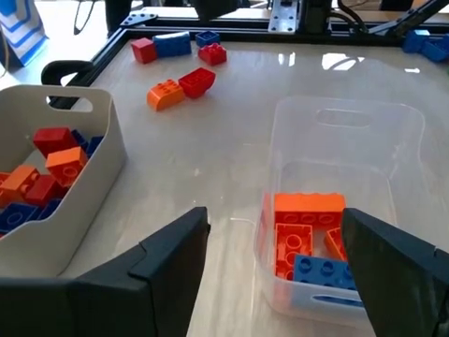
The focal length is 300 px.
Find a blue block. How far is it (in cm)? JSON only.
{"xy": [172, 43], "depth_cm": 53.1}
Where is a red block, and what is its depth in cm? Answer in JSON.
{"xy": [196, 80], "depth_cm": 44.8}
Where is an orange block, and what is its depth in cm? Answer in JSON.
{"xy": [166, 95], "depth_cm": 43.0}
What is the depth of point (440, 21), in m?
0.57
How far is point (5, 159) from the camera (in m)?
0.34
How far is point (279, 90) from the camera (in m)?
0.46
